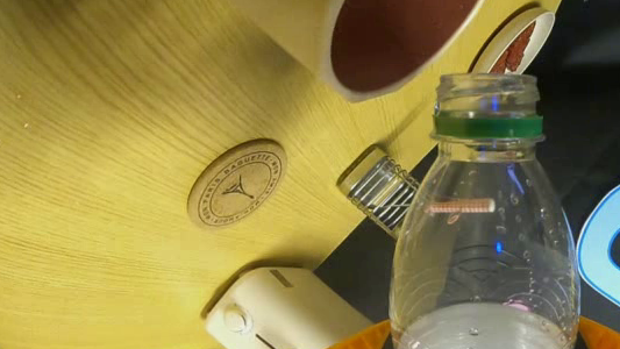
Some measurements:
- How far does the spot at pixel (454, 213) lie from the point of view of this shot? Use a full sentence.
- The camera's distance to the spot at pixel (454, 213) comes out to 95mm.
- How long would a straight line from the spot at pixel (454, 213) to the uncapped bottle near (484, 276) be? Use a full sentence.
- The Euclidean distance from the spot at pixel (454, 213) to the uncapped bottle near (484, 276) measures 21mm.
- Where along the depth axis is the spot at pixel (499, 256), counting from the camera? Use a full sentence.
- Seen from the camera, the spot at pixel (499, 256) lies at a depth of 87mm.
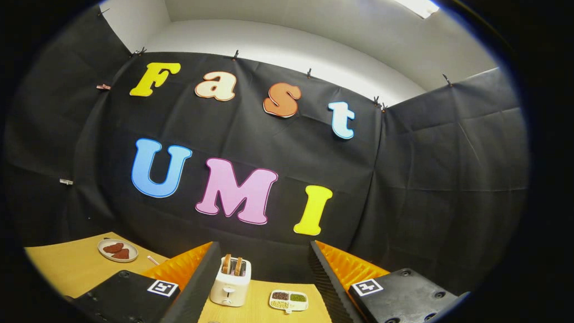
- How far does the spot at pixel (296, 251) lie from the point of view of this shot? Use a full sentence.
- The camera's distance to the spot at pixel (296, 251) comes out to 792mm.
- How long would a straight line from the spot at pixel (296, 251) to the white toaster near (230, 284) be? Use a full sentence.
- The Euclidean distance from the spot at pixel (296, 251) to the white toaster near (230, 284) measures 456mm.
- Where along the depth axis is the spot at pixel (356, 101), counting from the camera? Use a full sentence.
- Seen from the camera, the spot at pixel (356, 101) lies at a depth of 1079mm.
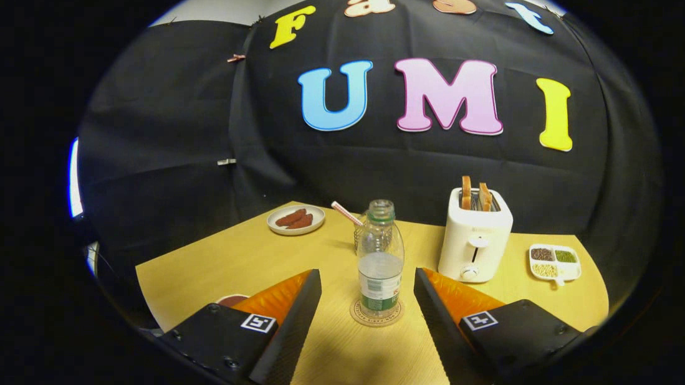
- How far does the round cork coaster near (376, 316) lie from the point of view of this shot? Use a full sentence.
- The camera's distance to the round cork coaster near (376, 316) comes out to 257mm.
- How long would a straight line from the wooden table near (239, 262) to the white toaster near (475, 240) be? Use a full sentence.
- The Euclidean distance from the wooden table near (239, 262) to the white toaster near (475, 240) measures 527mm.
- Where along the depth axis is the wooden table near (239, 262), counting from the camera? Use a full sentence.
- Seen from the camera, the wooden table near (239, 262) lies at a depth of 450mm.
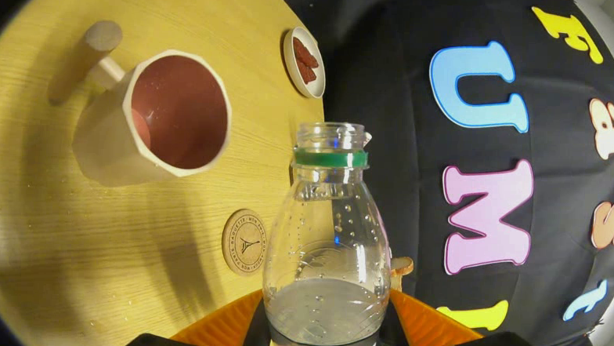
- How far does the round coaster near (245, 242) lie from the point of view of this shot? Use a full sentence.
- The camera's distance to the round coaster near (245, 242) comes out to 292mm.
- How long would a straight line from the round coaster near (245, 242) to the uncapped bottle near (326, 261) be? Use a full sentence.
- The Euclidean distance from the round coaster near (245, 242) to the uncapped bottle near (326, 261) measures 220mm.
- Where along the depth axis is the uncapped bottle near (326, 261), counting from the camera? Use a full sentence.
- Seen from the camera, the uncapped bottle near (326, 261) lies at a depth of 95mm.
